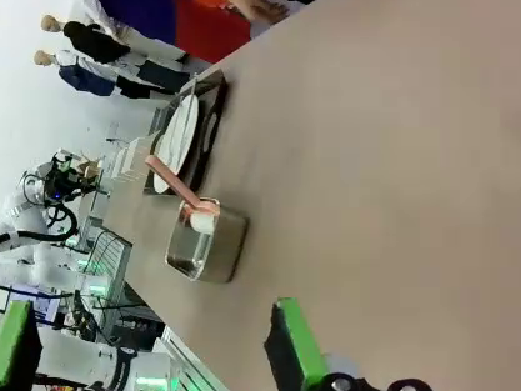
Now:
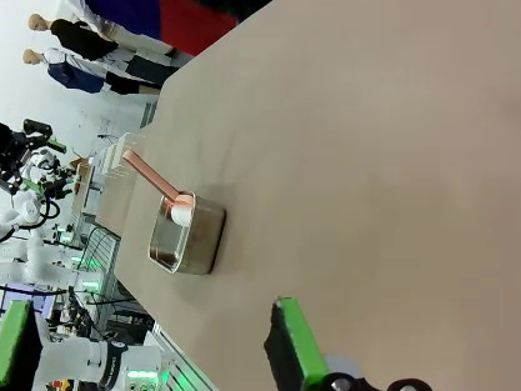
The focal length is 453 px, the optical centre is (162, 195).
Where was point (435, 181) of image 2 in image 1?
[468, 196]
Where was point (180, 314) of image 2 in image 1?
[197, 321]
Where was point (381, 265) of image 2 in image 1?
[412, 277]
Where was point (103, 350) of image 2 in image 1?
[111, 355]
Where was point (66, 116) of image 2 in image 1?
[76, 119]
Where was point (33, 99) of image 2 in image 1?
[42, 100]
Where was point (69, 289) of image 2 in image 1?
[75, 292]
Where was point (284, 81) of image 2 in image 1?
[310, 91]
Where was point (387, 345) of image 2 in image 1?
[417, 356]
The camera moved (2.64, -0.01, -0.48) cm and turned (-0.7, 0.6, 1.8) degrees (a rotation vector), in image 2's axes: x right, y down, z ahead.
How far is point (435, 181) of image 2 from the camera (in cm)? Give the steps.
In image 1: (468, 196)
Lens distortion: too large to triangulate
Depth ≈ 31.5 cm
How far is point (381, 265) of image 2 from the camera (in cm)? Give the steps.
In image 1: (412, 277)
Lens distortion: too large to triangulate
Depth ≈ 35.1 cm
